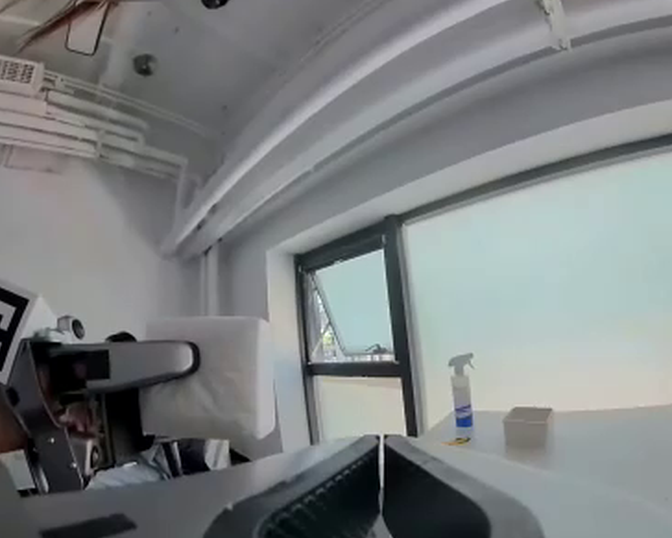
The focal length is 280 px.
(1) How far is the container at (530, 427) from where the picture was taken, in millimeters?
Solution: 524 mm
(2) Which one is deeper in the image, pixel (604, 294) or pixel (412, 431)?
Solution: pixel (412, 431)
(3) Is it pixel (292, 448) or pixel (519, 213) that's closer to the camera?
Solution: pixel (519, 213)
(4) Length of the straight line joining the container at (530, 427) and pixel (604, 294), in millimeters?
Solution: 773 mm
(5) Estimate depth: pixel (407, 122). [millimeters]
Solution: 1180 mm
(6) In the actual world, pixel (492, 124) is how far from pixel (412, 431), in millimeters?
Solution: 1524 mm
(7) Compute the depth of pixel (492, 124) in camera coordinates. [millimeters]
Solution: 971 mm
